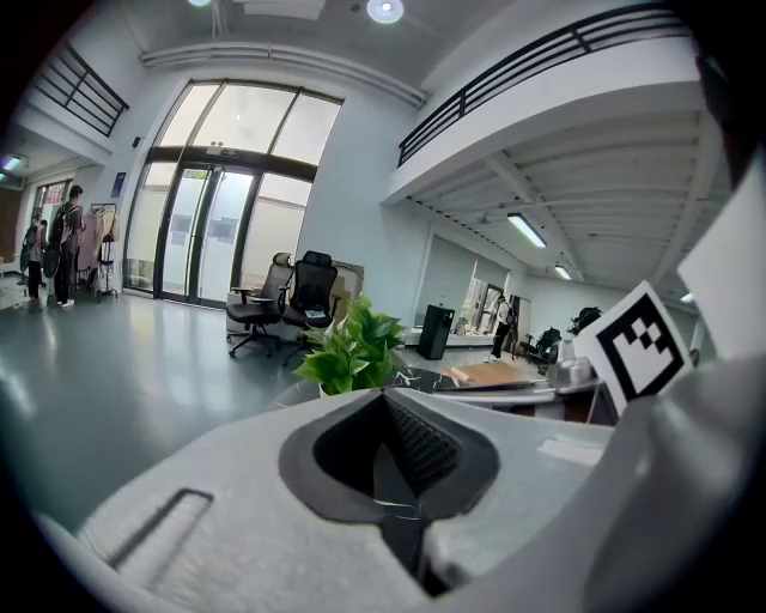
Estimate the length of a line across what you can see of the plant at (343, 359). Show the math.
Physical span ≈ 20.4 cm
Edges: (324, 389), (373, 314)
Span in the image = √((373 - 324)² + (389 - 314)²) = 90 px
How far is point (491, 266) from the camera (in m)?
4.68
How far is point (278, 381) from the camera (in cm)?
147.0
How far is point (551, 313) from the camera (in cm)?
419.8
